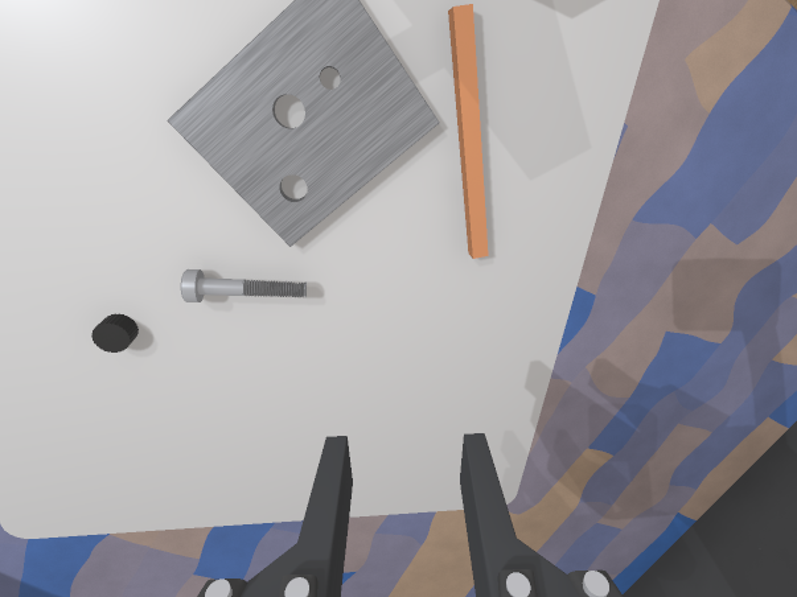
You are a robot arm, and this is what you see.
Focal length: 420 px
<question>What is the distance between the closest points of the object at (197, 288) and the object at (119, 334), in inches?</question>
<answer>1.6</answer>
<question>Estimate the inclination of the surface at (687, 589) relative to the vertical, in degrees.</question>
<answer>0</answer>
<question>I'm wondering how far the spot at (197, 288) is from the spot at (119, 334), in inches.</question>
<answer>2.2</answer>
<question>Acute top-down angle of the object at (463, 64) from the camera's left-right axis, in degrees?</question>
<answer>81</answer>
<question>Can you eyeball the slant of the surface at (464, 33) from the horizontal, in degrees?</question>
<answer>0</answer>
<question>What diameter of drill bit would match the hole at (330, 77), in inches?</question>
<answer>0.4</answer>
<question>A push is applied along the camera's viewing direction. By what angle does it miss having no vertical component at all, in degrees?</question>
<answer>64</answer>
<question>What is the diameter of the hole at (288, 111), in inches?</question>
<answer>0.6</answer>
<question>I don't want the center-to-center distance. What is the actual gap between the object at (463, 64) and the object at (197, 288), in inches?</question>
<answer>4.0</answer>
